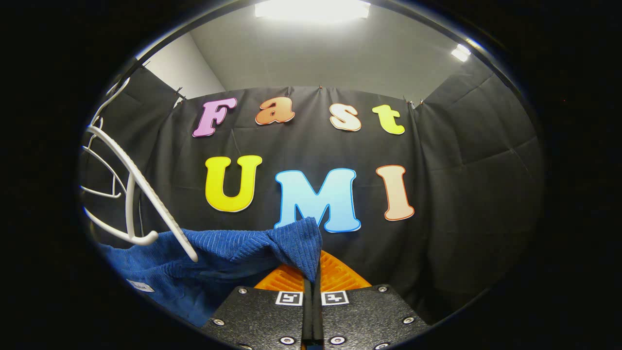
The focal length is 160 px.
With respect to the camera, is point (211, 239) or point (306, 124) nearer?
point (211, 239)

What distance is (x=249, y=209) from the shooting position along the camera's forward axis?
62.6 cm

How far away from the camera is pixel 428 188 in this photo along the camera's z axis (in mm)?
679

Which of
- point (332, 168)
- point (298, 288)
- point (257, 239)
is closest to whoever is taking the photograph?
point (298, 288)

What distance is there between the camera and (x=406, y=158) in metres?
0.751

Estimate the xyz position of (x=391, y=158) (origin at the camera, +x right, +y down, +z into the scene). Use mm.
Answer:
(422, -124, 745)

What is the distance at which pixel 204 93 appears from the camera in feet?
5.363

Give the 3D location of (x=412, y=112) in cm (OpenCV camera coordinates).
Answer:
(73.9, -56.1, 87.8)

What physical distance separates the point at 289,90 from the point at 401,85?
2.146 metres

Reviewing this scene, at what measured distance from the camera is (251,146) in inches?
28.69

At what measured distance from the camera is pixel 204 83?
4.943ft

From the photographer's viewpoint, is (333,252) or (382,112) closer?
(333,252)

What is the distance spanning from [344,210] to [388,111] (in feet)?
2.629

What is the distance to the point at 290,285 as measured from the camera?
8.1 cm

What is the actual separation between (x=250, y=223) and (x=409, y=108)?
1.322 metres

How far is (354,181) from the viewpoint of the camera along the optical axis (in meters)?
0.687

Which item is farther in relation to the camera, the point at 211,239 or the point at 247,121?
the point at 247,121

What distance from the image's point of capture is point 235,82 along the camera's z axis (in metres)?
1.868

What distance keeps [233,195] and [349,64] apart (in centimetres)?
233.0

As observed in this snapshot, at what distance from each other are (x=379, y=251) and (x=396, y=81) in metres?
2.636

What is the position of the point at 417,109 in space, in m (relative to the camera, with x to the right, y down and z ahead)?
(0.759, -0.573, 0.831)

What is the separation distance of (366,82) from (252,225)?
102.19 inches

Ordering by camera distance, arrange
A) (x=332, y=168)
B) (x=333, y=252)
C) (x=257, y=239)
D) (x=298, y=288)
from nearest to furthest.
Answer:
(x=298, y=288) < (x=257, y=239) < (x=333, y=252) < (x=332, y=168)
